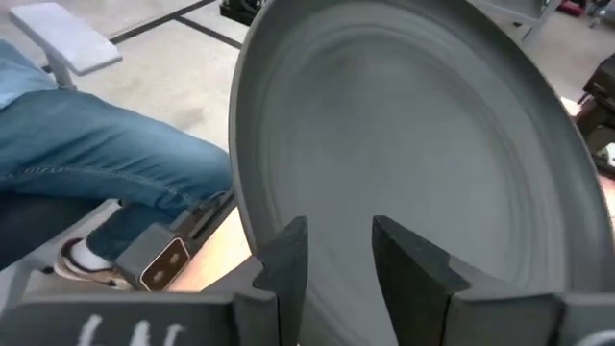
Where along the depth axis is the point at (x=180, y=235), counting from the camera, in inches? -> 10.0 in
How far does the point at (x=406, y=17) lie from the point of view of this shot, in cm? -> 20.1 cm
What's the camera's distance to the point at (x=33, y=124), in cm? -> 55.3 cm
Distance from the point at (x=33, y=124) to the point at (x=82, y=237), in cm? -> 47.7 cm
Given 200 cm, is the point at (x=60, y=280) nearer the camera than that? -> yes
